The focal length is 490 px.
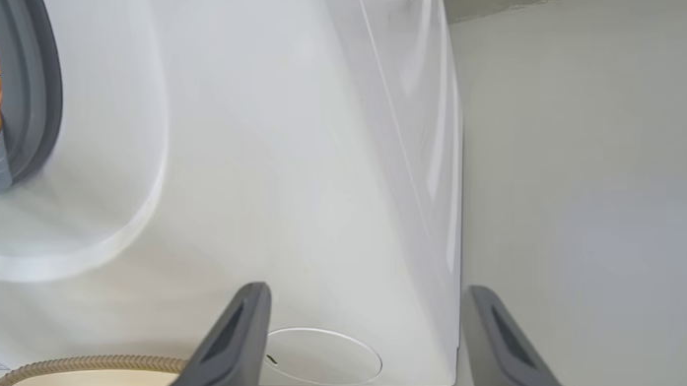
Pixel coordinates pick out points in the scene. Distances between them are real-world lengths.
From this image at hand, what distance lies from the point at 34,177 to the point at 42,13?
126 mm

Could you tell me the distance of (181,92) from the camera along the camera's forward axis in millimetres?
218

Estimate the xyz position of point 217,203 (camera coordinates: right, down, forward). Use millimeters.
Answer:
(-70, 6, 268)

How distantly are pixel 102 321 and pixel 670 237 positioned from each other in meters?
0.519

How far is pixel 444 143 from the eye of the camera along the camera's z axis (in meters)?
0.451

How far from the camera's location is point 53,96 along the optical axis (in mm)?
260

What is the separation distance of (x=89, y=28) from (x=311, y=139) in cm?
11.4

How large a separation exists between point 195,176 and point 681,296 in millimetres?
412

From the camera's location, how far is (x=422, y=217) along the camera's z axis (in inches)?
12.61

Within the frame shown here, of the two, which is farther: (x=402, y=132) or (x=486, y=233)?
(x=486, y=233)

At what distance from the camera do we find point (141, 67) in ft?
0.748

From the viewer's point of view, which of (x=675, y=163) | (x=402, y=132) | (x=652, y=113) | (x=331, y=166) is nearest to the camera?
(x=331, y=166)

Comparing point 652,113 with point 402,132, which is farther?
point 652,113

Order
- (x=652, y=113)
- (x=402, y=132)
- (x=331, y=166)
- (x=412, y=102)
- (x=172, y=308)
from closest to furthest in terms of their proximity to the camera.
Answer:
(x=331, y=166) → (x=402, y=132) → (x=412, y=102) → (x=172, y=308) → (x=652, y=113)

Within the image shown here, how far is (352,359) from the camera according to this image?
15.07 inches

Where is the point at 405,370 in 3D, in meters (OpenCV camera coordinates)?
(0.050, 0.143, 0.383)

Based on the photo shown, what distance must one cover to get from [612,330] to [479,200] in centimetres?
20.3

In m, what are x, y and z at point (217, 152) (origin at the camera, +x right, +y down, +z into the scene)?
(-0.062, -0.020, 0.241)

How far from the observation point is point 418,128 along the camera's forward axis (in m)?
0.339

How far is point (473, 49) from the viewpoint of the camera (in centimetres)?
78.4

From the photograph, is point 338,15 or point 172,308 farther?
point 172,308

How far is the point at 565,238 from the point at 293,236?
32.9cm

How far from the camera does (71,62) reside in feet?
0.791
